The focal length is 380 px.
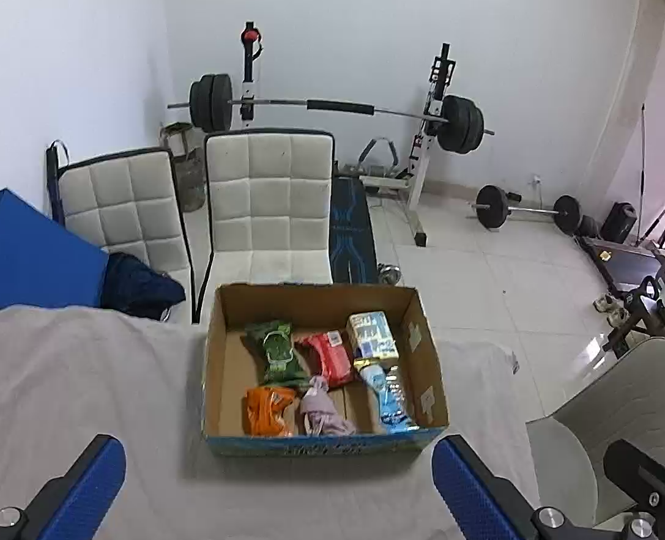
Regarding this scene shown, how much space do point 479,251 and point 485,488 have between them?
2.235 meters

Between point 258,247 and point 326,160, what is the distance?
380 millimetres

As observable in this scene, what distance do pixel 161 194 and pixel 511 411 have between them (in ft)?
3.405

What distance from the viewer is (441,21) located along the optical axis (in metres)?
1.712

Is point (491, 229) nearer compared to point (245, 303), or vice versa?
point (245, 303)

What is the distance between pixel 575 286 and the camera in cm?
208.2

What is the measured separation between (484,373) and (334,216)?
1.320m

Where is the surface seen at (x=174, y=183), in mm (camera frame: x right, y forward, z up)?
(-451, 1015, 266)

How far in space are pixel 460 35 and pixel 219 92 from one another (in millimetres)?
1372

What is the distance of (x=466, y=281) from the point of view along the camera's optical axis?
1920mm

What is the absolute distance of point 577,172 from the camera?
2.349 metres

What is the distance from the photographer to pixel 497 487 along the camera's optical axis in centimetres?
7.7

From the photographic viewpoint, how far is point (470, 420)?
57.8 cm

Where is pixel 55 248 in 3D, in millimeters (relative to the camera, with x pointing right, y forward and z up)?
(-712, 786, 83)

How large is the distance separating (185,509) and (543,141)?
2.763 metres

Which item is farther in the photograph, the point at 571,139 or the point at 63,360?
the point at 571,139

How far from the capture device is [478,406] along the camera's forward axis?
60.0 cm

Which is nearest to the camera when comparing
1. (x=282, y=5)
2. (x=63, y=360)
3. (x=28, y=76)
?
(x=63, y=360)

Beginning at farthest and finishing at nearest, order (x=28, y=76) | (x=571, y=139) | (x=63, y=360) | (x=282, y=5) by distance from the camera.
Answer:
(x=571, y=139), (x=282, y=5), (x=28, y=76), (x=63, y=360)

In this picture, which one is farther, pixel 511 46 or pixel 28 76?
pixel 511 46

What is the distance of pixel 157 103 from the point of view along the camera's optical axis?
1709mm

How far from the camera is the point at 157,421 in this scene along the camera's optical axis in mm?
502

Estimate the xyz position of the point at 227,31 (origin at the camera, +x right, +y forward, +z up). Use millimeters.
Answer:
(-506, 1699, 1331)
